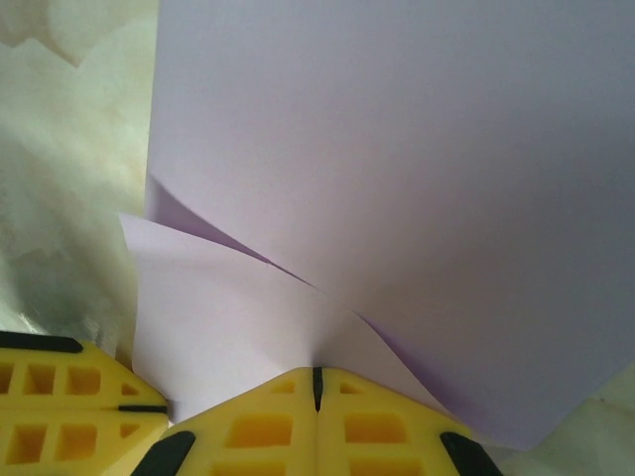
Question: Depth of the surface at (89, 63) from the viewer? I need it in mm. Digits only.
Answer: 91

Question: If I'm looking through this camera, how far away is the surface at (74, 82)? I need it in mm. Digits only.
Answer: 96

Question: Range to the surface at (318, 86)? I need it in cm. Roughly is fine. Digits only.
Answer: 7

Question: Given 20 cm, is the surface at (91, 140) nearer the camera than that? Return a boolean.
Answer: true

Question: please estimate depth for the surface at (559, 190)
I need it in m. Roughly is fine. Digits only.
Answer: 0.05

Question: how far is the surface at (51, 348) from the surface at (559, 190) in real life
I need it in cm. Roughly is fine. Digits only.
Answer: 15

